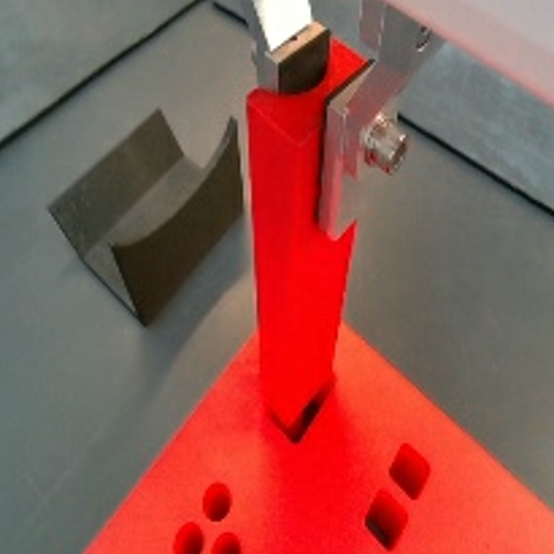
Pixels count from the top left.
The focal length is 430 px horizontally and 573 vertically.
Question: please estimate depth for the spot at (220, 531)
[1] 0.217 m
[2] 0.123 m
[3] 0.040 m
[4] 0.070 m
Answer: 1

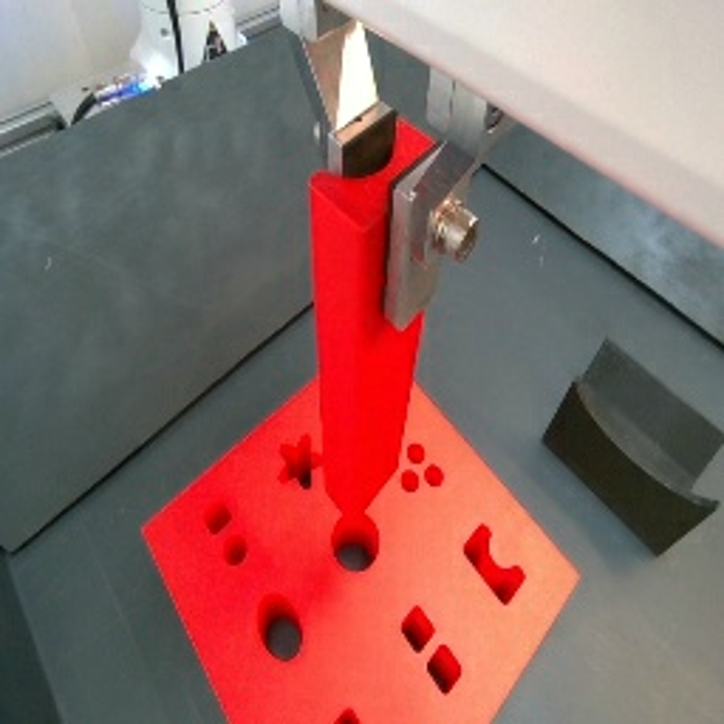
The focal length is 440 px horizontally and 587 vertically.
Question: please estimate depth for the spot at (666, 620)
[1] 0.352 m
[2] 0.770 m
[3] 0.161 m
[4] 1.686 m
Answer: 1

